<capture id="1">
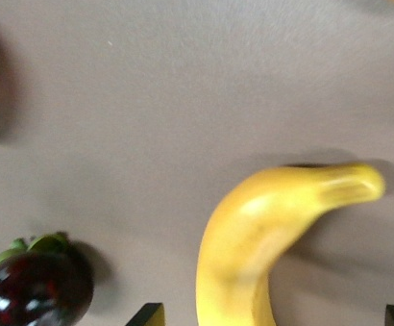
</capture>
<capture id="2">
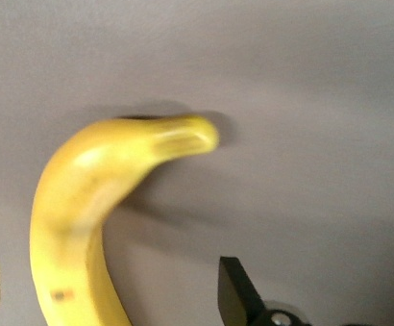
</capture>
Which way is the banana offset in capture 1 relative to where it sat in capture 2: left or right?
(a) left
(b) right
(b)
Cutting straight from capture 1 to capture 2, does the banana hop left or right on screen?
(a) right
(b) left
(b)
